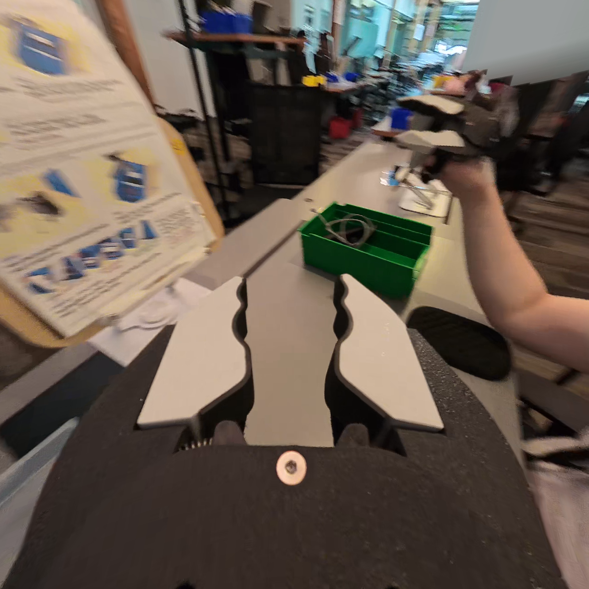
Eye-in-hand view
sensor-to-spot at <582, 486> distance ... 32 centimeters
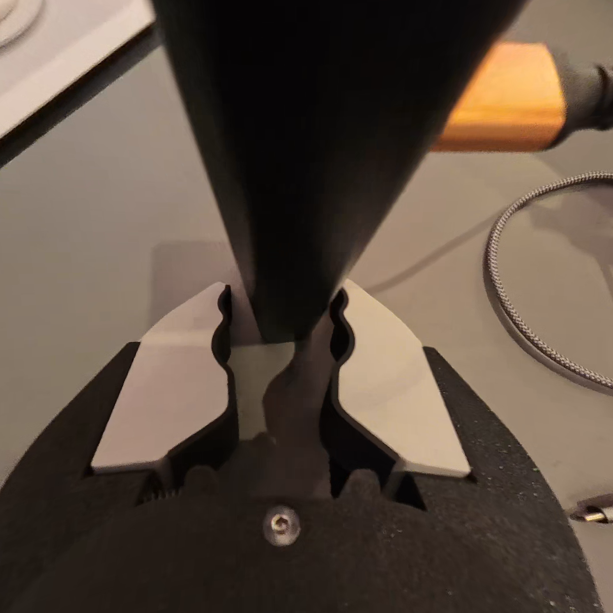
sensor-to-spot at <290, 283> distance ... 6 centimeters
